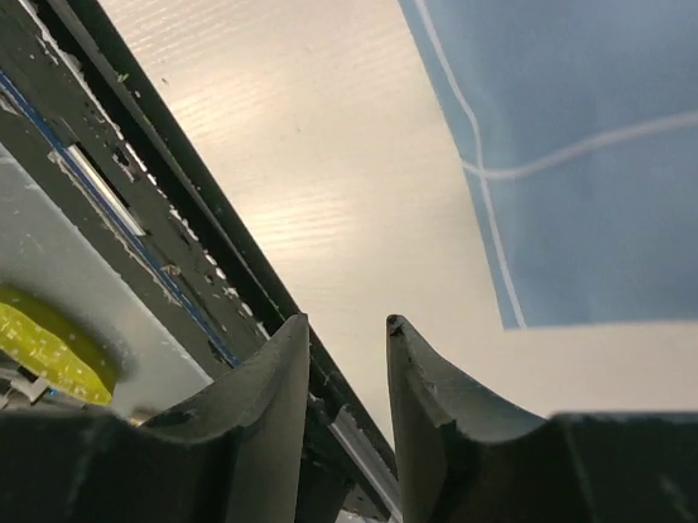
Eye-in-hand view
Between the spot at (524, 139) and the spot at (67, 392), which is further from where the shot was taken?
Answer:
the spot at (67, 392)
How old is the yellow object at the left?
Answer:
I can't tell its age from a photo.
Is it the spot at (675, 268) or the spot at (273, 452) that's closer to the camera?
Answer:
the spot at (273, 452)
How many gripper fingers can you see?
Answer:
Two.
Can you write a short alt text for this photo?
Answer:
A dark two-fingered gripper hovers above a pale tabletop, with a blue cloth with white lines on the right and a worn dark edge on the left.
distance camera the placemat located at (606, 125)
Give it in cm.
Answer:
15.8 centimetres
